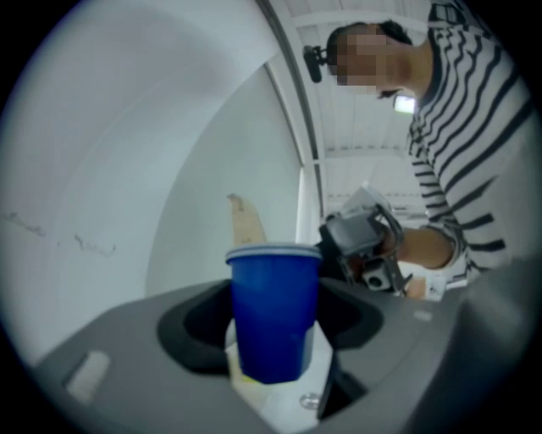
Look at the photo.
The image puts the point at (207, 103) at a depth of 33.1 centimetres.
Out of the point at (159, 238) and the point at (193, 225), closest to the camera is the point at (159, 238).
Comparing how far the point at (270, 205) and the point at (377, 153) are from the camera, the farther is the point at (377, 153).
